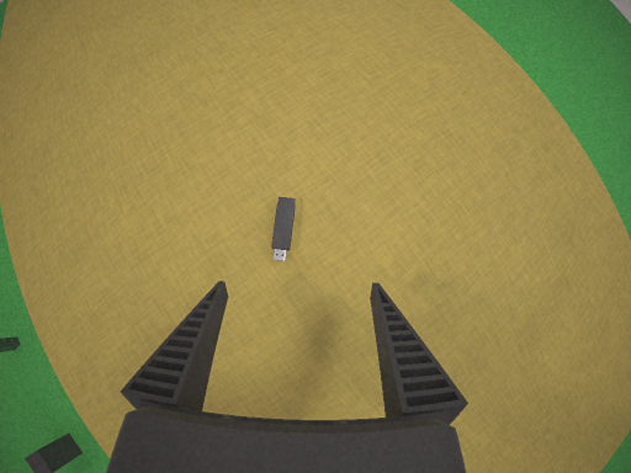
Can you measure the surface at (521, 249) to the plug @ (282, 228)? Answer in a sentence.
From the surface at (521, 249) to the plug @ (282, 228) it is 18.2 cm.
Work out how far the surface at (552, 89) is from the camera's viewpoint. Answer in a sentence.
In this image, the depth of the surface at (552, 89) is roughly 109.3 cm.
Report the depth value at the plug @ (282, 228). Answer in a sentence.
Along the camera's viewing axis, the plug @ (282, 228) is 19.0 cm out.
